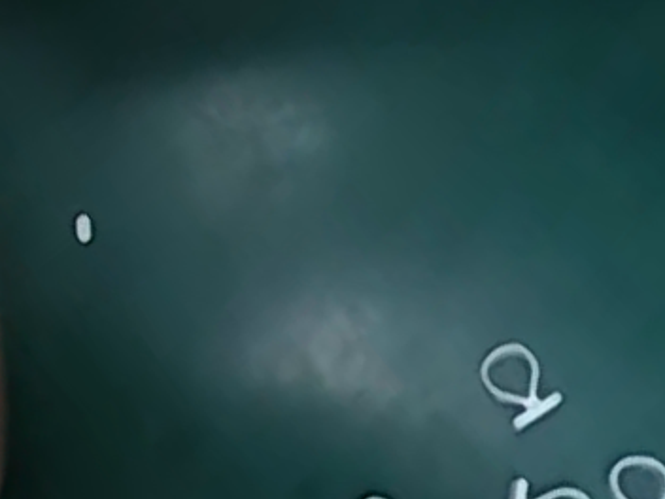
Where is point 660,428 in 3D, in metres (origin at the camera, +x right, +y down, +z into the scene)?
(0.071, 0.039, 0.259)

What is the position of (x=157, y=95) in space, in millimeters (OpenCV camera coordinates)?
(-54, -48, 346)

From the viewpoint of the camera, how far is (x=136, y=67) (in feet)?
1.122

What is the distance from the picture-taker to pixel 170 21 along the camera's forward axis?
1.091 ft

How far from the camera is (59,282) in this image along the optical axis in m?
0.350

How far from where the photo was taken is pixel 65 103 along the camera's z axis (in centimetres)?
33.8

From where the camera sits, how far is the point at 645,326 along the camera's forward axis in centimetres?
27.1

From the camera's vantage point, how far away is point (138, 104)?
1.140 feet

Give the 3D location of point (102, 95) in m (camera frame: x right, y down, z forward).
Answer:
(-0.071, -0.047, 0.342)

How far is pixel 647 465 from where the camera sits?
255 millimetres

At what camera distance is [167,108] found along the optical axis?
0.349 meters

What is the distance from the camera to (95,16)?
32.3 centimetres
